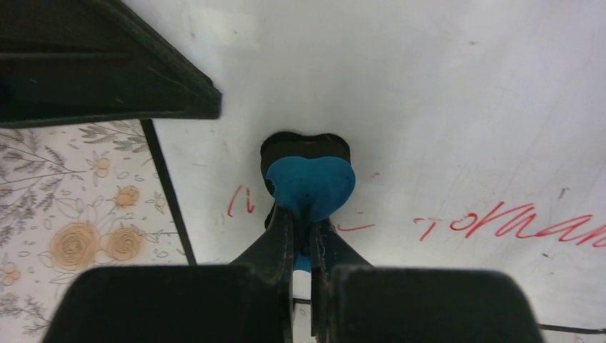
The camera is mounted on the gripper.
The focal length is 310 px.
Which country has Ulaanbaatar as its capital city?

Ulaanbaatar is the capital of Mongolia.

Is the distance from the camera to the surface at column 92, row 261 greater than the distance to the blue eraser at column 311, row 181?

yes

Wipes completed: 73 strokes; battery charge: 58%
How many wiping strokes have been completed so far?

So far, 73 strokes have been completed.

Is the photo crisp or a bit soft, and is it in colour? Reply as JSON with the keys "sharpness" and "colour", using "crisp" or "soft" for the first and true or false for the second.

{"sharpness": "soft", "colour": true}

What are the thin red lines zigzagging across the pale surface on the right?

They are red scribbles, apparently drawn with a marker or pen.

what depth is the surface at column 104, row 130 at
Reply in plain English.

The range from the camera to the surface at column 104, row 130 is 27.7 centimetres.

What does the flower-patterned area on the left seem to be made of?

Possibly printed fabric or plastic sheeting

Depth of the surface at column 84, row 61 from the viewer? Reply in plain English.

In camera coordinates, the surface at column 84, row 61 has a depth of 10.5 centimetres.

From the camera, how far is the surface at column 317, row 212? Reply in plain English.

The distance between the lens and the surface at column 317, row 212 is 11.8 centimetres.

